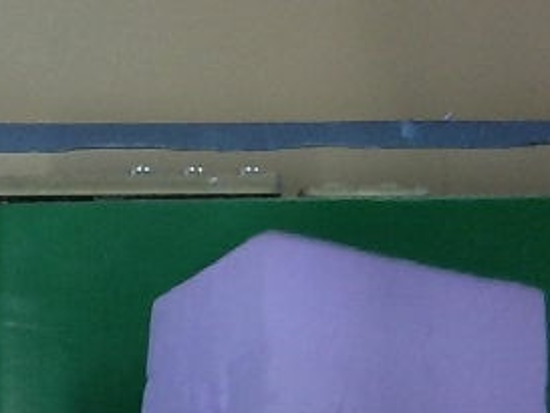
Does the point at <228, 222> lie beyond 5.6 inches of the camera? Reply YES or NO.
YES
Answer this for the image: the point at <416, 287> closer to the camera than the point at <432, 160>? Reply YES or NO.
YES
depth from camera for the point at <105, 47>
12.2 inches
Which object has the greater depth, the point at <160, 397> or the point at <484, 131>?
the point at <484, 131>
